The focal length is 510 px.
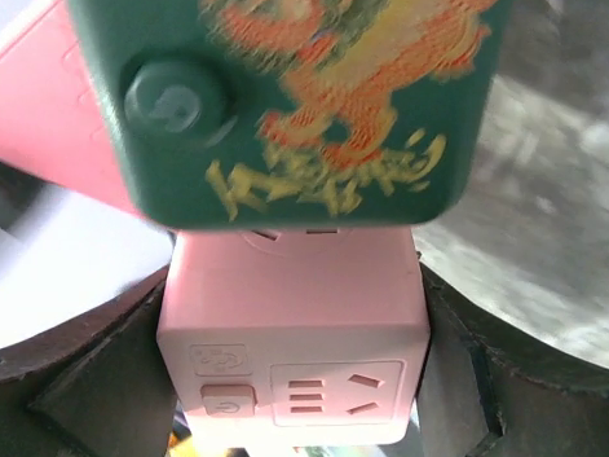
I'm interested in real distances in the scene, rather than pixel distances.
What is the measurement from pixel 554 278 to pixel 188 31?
0.431 ft

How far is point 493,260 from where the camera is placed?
0.17m

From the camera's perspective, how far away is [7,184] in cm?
21.8

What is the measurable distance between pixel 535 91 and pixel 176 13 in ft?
0.30

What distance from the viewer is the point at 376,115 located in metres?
0.07

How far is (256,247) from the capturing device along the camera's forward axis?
119 mm

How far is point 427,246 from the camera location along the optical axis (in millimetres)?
205

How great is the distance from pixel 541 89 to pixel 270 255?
7.5cm

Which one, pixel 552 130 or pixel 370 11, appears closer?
pixel 370 11

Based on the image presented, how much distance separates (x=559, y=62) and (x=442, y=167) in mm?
57

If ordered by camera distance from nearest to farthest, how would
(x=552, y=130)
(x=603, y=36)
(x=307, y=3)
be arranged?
(x=307, y=3), (x=603, y=36), (x=552, y=130)

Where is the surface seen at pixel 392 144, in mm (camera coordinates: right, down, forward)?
(13, -12, 72)

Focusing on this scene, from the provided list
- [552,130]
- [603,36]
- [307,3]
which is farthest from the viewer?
[552,130]

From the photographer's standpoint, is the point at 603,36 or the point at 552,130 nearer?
the point at 603,36

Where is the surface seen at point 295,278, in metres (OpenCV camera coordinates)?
(-0.002, 0.011, 0.113)

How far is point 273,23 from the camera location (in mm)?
61

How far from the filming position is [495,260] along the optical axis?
17.1cm

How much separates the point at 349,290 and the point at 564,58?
6.9 centimetres

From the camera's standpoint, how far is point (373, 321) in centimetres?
10.7

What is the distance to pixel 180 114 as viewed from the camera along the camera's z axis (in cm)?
6.7

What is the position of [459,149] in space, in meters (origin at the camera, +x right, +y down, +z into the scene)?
(0.023, -0.012, 0.073)

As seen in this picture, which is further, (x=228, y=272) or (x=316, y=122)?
(x=228, y=272)
